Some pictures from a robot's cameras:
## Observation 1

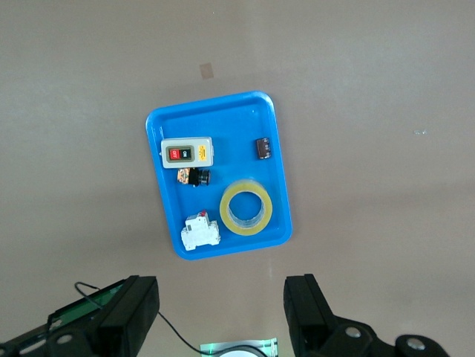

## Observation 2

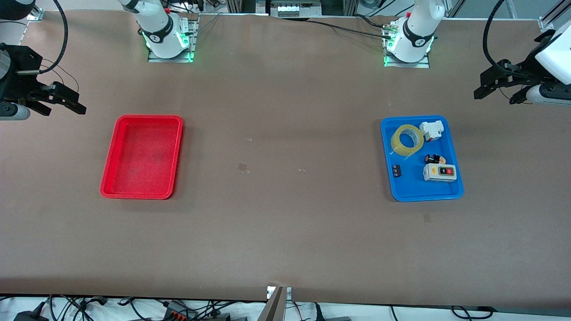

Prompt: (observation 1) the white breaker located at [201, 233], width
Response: 3.1 inches

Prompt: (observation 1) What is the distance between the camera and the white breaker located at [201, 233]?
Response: 24.5 inches

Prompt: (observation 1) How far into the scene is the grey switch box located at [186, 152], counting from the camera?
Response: 22.5 inches

